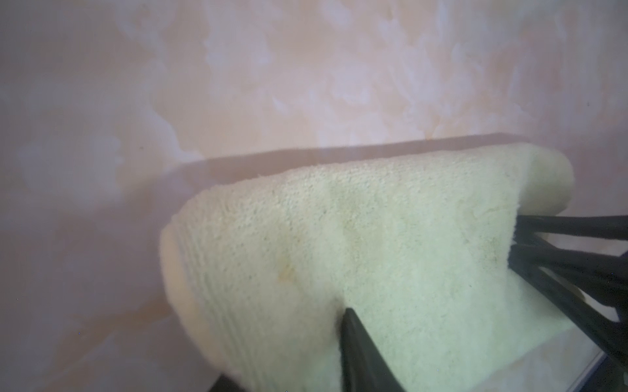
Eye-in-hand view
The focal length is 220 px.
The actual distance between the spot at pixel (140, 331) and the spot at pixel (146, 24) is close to 103 mm.
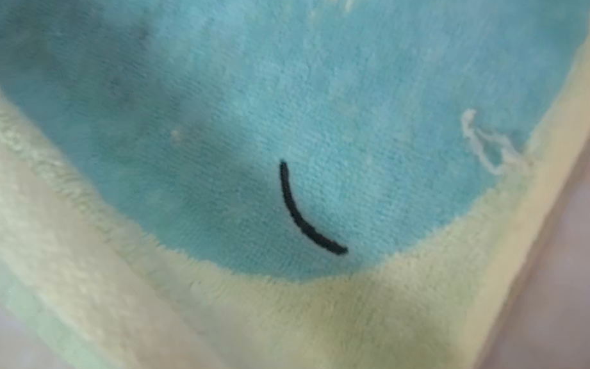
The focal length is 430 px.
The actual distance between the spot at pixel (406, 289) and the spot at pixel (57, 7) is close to 143 mm.
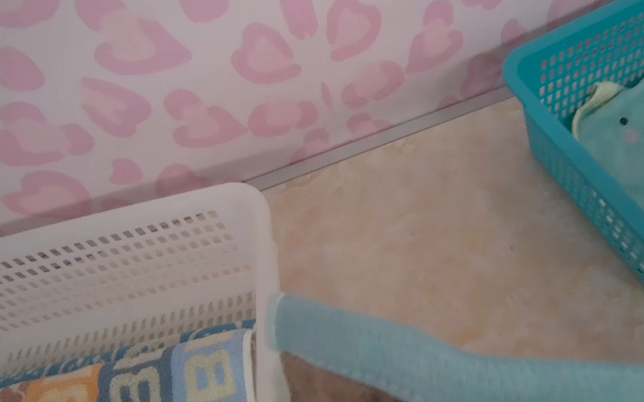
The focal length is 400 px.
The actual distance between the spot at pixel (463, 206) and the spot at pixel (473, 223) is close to 22 mm.
